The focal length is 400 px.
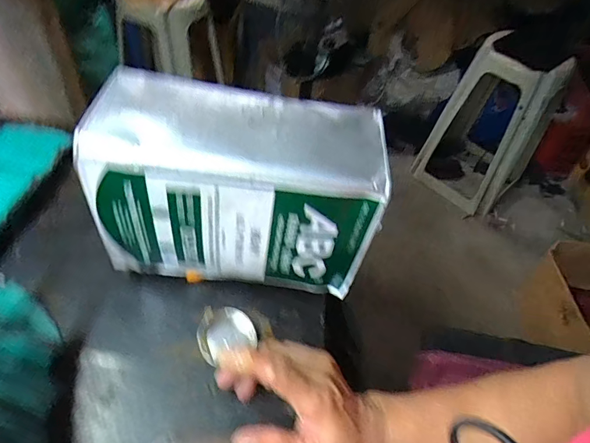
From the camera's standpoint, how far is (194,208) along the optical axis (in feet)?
1.03

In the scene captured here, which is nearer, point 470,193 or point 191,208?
point 191,208

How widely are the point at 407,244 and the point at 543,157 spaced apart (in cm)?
64.6

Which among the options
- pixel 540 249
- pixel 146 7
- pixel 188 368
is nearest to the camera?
pixel 188 368

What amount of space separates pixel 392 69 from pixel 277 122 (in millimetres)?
1494

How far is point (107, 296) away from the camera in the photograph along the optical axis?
15.38 inches

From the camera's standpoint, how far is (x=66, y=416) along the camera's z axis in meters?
0.31

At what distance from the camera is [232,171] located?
0.29m

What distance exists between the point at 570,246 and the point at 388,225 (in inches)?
19.80

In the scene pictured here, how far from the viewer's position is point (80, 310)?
377 mm

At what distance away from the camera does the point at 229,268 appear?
373 mm

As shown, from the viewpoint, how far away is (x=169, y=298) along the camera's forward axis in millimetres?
394

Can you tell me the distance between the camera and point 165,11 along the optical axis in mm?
1240

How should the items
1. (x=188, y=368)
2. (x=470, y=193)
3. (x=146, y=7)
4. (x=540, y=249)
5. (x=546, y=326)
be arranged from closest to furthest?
(x=188, y=368) < (x=546, y=326) < (x=146, y=7) < (x=540, y=249) < (x=470, y=193)

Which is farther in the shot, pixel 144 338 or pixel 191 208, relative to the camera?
pixel 144 338

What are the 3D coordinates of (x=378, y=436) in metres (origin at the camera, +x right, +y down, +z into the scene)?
(0.065, 0.167, 0.314)

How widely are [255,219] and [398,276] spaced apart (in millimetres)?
1127

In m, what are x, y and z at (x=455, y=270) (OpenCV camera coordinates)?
(0.538, 0.165, 1.353)

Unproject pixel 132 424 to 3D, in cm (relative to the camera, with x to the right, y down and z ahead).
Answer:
(-12.7, 15.9, 31.7)

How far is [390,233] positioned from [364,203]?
1.04 m

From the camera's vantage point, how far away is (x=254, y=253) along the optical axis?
35.1 cm

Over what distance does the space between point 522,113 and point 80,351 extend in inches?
49.69

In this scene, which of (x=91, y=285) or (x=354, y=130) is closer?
(x=354, y=130)
